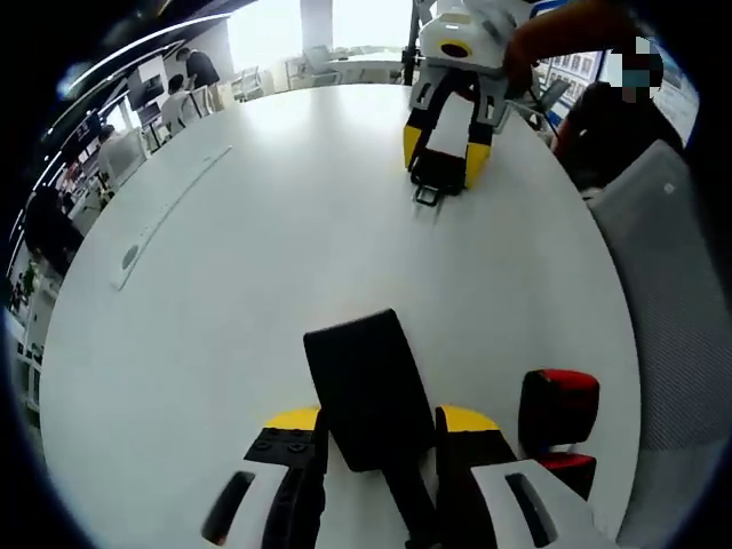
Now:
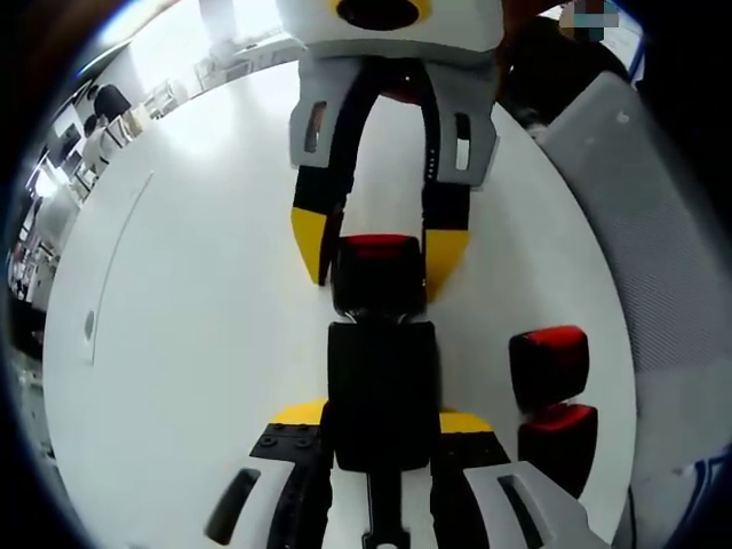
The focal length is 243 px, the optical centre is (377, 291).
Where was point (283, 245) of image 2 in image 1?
[339, 240]
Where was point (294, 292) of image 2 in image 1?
[339, 282]
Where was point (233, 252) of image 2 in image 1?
[292, 234]
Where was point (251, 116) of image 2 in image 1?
[332, 123]
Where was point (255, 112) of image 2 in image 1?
[337, 121]
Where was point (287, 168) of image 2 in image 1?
[358, 177]
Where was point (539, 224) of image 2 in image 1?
[575, 279]
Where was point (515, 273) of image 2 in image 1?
[543, 317]
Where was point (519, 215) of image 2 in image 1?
[558, 266]
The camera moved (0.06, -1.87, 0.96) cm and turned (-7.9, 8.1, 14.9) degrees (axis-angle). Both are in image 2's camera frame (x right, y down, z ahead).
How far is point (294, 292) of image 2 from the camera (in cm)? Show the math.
In image 1: (339, 282)
Lens distortion: small
Without the rotation = (339, 282) rotated by (7.9, -8.1, -14.9) degrees = (297, 263)
Shift in y = 263 - 292 = -29 px
Pixels from centre = 263 - 291 = -28 px
Depth = (focal length * move down - pixels from centre * move ahead) / shift = (243 * (-1.87) - (-28) * 0.96) / (-29) = (-454.41 - (-26.88)) / (-29) = -427.53 / (-29) = 14.7 cm
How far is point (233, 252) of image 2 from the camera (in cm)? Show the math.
In image 1: (292, 234)
Lens distortion: too large to triangulate
Depth ≈ 15.8 cm
